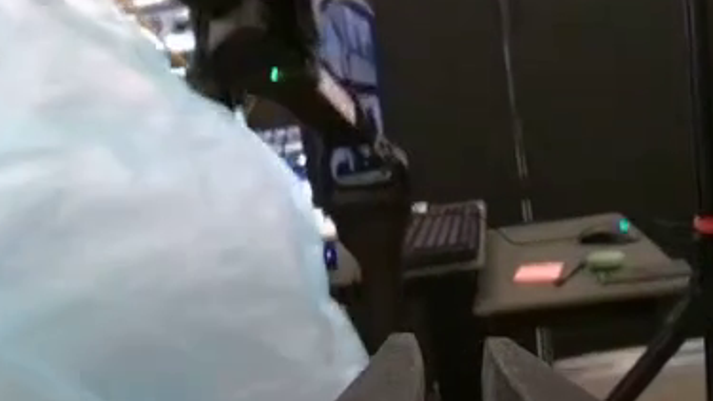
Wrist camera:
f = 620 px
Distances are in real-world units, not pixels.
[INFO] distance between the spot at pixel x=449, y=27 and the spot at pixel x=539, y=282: 1.37m
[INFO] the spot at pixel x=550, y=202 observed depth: 2.22m
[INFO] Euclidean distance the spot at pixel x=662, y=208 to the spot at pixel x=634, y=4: 0.72m
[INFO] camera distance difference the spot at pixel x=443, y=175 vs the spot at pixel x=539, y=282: 1.22m
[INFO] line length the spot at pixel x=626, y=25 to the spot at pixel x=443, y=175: 0.81m
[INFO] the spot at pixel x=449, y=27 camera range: 2.18m
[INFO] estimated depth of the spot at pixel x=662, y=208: 2.17m
